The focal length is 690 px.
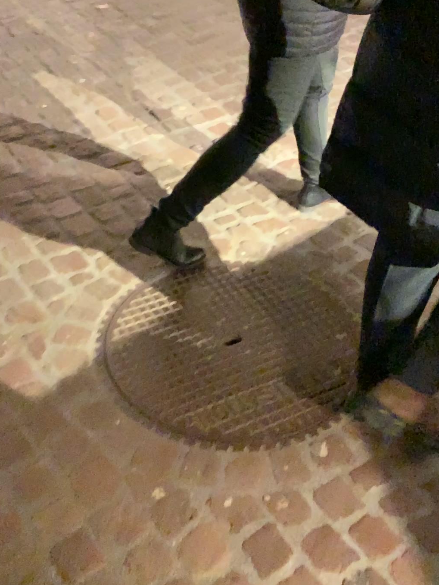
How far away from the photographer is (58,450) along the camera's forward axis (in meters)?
1.55

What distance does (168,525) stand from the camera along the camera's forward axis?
142 centimetres

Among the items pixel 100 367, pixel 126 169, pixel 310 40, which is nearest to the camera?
pixel 310 40

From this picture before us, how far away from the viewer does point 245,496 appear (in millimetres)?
1489

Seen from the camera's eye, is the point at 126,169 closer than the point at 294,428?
No

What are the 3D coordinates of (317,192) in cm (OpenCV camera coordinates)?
(32, -33, 228)

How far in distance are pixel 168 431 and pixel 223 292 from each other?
54 centimetres

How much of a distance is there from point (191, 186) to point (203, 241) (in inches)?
13.5

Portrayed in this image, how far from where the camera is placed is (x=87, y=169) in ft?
8.26

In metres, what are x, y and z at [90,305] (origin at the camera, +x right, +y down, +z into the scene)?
(-0.37, 0.04, 1.95)

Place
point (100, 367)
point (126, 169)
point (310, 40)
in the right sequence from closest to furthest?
point (310, 40), point (100, 367), point (126, 169)

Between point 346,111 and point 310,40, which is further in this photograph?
point 310,40

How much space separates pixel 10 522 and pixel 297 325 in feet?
3.00

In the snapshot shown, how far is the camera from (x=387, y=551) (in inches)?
55.2

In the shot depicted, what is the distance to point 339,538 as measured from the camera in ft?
4.65

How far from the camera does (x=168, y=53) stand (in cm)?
332

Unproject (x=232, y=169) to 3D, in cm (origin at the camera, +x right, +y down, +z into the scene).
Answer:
(4, -33, 187)

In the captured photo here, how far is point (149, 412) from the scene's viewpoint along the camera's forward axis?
166 centimetres

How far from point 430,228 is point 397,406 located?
1.46 feet

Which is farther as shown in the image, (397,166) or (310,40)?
(310,40)

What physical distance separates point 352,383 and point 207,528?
550 mm

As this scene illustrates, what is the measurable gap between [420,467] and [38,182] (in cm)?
159

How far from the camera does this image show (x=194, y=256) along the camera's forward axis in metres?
2.14
